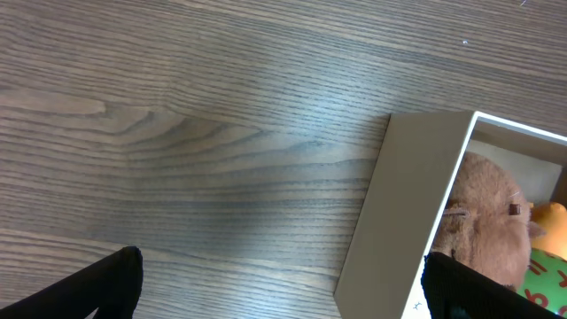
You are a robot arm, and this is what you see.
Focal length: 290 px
Query: Looking at the image, how far left or right of the fingertips is the brown plush at [485, 229]? (in mm) Format: JSON Count right as positive.
Result: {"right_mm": 120}
Query: How much further along its pointing direction must the tool tip go to reach the level of the brown plush at [485, 229]? (in mm) Format: JSON
Result: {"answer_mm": 63}
